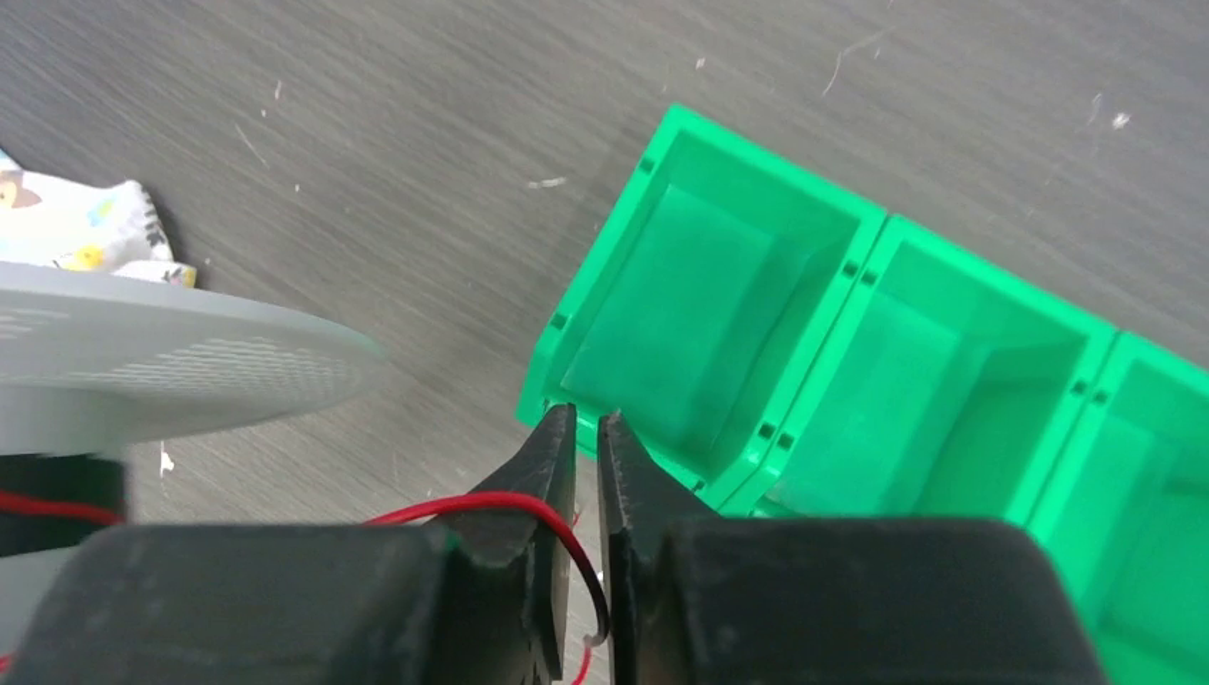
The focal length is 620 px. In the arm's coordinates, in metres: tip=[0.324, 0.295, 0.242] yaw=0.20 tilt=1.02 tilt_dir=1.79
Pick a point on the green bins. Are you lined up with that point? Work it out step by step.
Green bins: at (714, 313)
Going straight down, the gripper lands at: (601, 433)
Error right in the picture ≈ 0.068 m
Error up in the picture ≈ 0.071 m
Picture right, in the arm's axes = (cos(yaw), sin(yaw)) = (cos(0.20), sin(0.20)) = (0.980, 0.199)
Picture up, in the arm's axes = (-sin(yaw), cos(yaw)) = (-0.199, 0.980)
Move = error right · picture right + error up · picture up = 0.068 · (0.980, 0.199) + 0.071 · (-0.199, 0.980) = (0.053, 0.083) m
New position = tip + move = (0.324, 0.295) + (0.053, 0.083) = (0.377, 0.378) m
Distance to move = √(0.053² + 0.083²) = 0.098 m
Lined up (within 0.02 m)? 0.098 ≥ 0.02, so no
